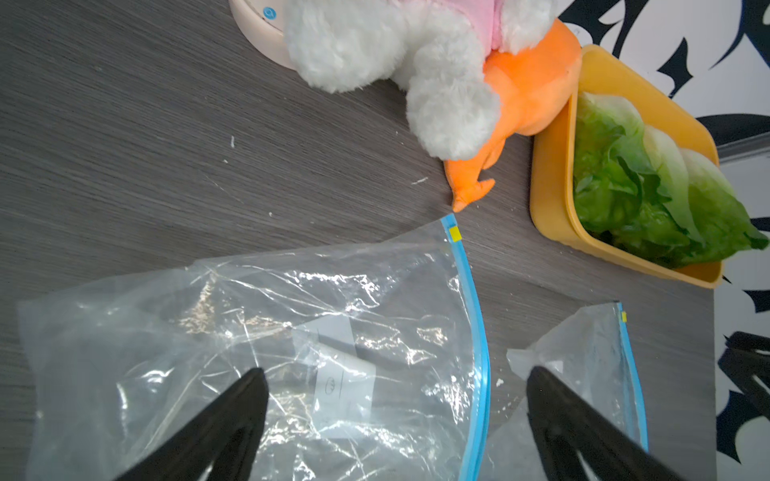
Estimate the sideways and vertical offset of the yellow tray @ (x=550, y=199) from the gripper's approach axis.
7.4 inches right, 1.0 inches down
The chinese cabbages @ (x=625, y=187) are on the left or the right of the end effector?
right
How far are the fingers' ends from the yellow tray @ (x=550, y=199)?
approximately 12.0 inches
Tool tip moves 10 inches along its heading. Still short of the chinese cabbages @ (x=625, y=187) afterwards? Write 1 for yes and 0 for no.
0
